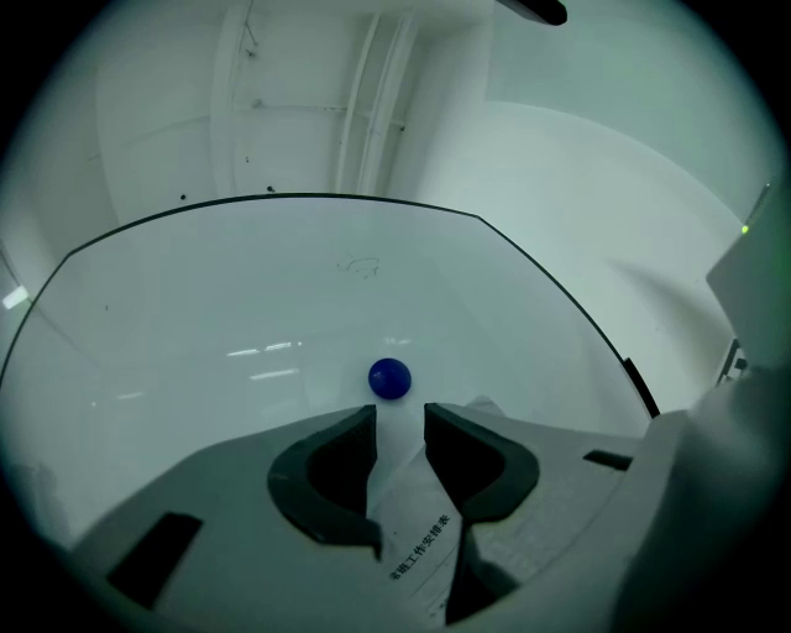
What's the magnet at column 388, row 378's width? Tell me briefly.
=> 28 mm
